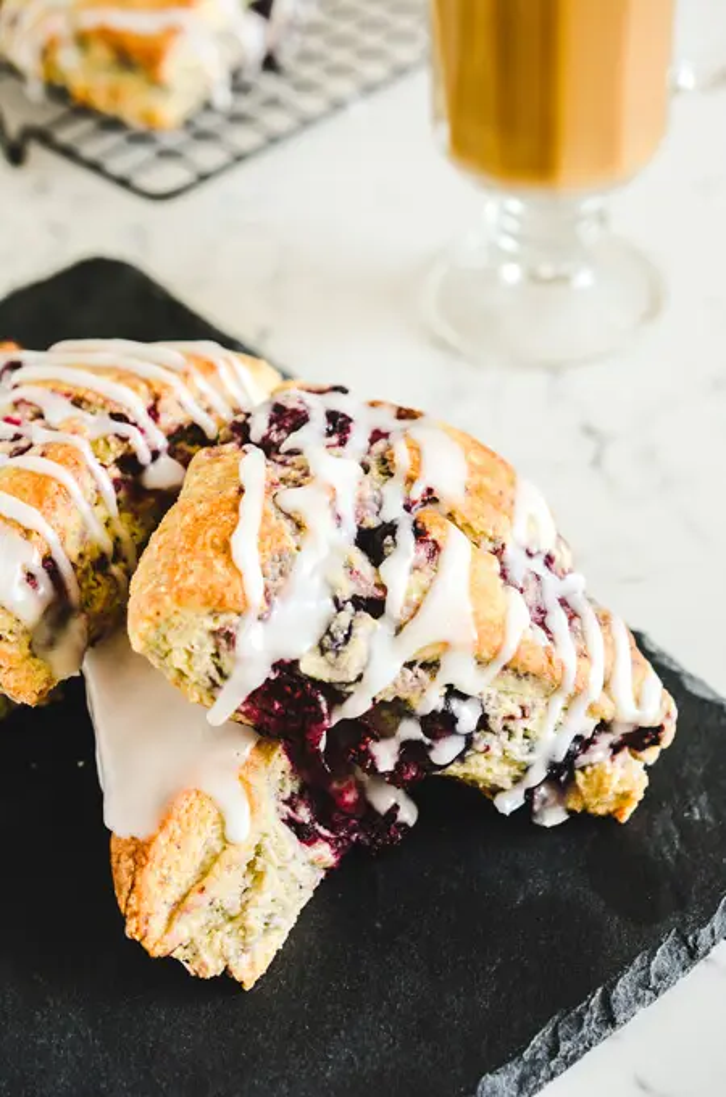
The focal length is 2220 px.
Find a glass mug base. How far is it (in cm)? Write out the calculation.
Location: (541, 286)
Opposite edges: (425, 297), (659, 276)
Size in the image = √((659 - 425)² + (297 - 276)²) = 235 px
Actual size ≈ 6.6 cm
Distance = focal length · actual size / size in the image = 2220 · 6.6 / 235 = 62.3 cm
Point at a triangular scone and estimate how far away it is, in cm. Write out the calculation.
Location: (396, 615)
Opposite edges: (183, 494), (652, 760)
Size in the image = √((652 - 183)² + (760 - 494)²) = 539 px
Actual size ≈ 10.5 cm
Distance = focal length · actual size / size in the image = 2220 · 10.5 / 539 = 43.2 cm
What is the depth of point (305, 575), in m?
0.418
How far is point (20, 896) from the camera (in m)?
0.455
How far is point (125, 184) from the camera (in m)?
0.662
